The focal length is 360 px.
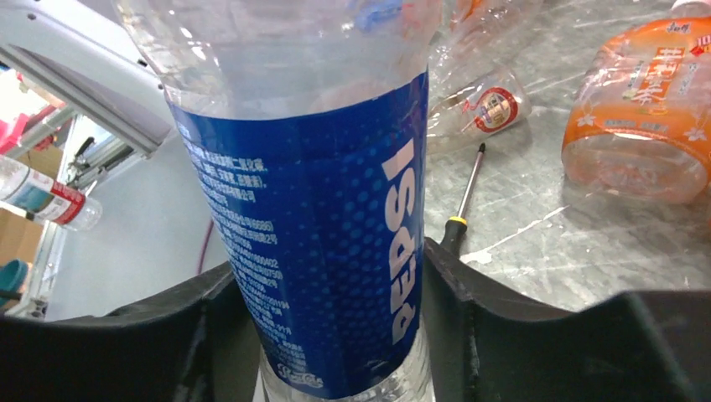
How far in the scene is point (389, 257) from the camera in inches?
3.10

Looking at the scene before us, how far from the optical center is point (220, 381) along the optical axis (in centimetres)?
8.4

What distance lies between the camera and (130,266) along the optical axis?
54.7 centimetres

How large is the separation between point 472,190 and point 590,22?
0.255 meters

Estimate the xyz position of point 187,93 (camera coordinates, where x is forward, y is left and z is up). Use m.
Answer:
(0.065, 0.031, 0.019)

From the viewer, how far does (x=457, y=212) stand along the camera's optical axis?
370mm

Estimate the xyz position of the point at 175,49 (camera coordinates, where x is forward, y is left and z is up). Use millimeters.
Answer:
(63, 32, 26)

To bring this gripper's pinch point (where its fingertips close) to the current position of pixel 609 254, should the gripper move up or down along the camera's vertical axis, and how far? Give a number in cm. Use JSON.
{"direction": "down", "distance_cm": 2.6}

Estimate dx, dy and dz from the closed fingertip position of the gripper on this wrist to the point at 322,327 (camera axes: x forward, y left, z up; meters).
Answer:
(-0.068, 0.003, -0.010)

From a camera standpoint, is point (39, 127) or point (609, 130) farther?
point (39, 127)

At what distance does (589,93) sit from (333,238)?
1.043ft

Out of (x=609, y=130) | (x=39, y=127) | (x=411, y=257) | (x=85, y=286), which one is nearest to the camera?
(x=411, y=257)

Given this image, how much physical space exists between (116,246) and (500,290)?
66.7 centimetres

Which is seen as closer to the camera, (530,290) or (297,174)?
(297,174)

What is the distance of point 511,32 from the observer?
18.30 inches

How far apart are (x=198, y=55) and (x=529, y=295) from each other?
1.025 ft

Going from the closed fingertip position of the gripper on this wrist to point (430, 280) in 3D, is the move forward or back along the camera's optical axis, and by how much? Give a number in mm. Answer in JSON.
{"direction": "back", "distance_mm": 42}

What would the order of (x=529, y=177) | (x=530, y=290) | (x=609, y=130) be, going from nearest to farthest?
(x=609, y=130) → (x=530, y=290) → (x=529, y=177)

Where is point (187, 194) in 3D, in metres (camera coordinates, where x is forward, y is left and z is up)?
(0.577, 0.278, 0.007)

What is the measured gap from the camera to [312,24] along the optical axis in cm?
5.7

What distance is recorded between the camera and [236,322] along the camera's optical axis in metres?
0.094

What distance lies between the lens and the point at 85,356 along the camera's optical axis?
4.8 centimetres

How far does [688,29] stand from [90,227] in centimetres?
85.5

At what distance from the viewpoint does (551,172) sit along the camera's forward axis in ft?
1.143

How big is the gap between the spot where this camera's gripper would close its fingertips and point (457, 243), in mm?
209

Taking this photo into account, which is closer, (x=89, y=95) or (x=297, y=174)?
(x=297, y=174)

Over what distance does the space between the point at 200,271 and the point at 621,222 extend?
0.471 meters
